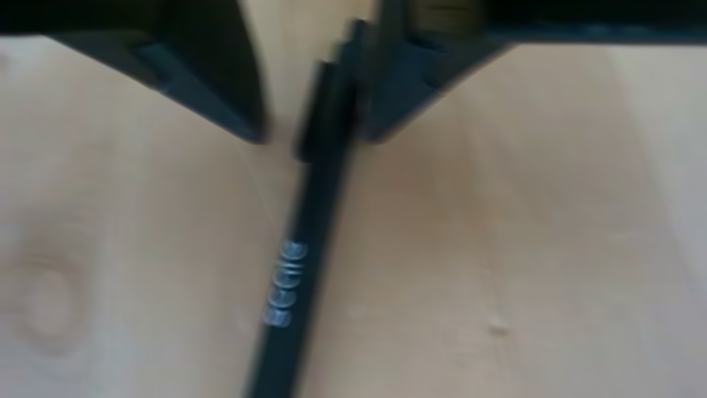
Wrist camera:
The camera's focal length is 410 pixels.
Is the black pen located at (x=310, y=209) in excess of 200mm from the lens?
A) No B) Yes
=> A
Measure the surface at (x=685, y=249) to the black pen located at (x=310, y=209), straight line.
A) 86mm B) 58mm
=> A
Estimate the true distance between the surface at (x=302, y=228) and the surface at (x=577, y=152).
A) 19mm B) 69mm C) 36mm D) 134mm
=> B
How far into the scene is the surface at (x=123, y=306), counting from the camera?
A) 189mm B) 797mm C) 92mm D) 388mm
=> C
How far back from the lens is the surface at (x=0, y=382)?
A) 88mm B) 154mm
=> A
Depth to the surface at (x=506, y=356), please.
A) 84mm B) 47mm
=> A
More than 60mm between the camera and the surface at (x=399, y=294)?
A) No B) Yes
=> B
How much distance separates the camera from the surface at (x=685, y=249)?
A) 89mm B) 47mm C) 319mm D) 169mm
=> A
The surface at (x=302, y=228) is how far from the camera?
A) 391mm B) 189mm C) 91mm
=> C
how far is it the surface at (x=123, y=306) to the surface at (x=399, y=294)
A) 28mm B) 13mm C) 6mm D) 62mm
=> D
